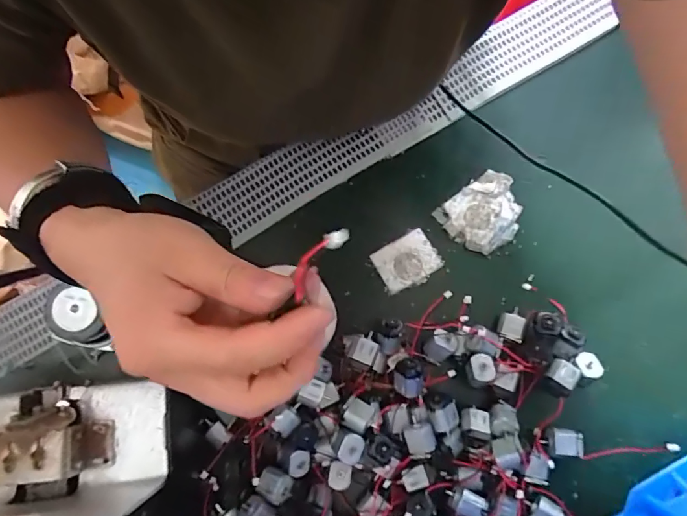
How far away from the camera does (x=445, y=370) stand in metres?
0.335

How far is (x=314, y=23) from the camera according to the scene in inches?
8.69

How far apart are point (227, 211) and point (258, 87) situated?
12.5 cm

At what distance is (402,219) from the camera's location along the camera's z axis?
36.5 cm

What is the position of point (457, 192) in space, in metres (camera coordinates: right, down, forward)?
(0.091, -0.053, 0.368)

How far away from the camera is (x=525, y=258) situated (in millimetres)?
361

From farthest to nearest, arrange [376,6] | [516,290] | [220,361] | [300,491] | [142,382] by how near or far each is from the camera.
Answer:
[516,290], [300,491], [142,382], [376,6], [220,361]

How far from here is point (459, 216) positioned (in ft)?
1.192

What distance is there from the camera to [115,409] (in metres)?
0.264

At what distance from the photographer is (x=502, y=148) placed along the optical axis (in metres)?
0.373

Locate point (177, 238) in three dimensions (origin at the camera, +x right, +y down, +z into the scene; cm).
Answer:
(-6.9, -0.8, 19.1)

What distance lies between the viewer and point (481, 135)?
37.6cm

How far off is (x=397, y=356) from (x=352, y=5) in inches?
8.93

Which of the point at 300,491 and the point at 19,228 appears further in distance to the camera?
the point at 300,491

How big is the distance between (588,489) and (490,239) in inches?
7.49

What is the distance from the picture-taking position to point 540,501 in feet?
1.023

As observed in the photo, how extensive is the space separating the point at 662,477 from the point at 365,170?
0.297 metres

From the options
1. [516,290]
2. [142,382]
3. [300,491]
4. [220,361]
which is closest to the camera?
[220,361]

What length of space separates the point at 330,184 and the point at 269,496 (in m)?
0.231

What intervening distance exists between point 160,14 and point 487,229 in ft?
0.861

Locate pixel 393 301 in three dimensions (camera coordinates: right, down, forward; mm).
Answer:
(39, 34, 353)

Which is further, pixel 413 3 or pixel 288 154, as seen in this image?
pixel 288 154
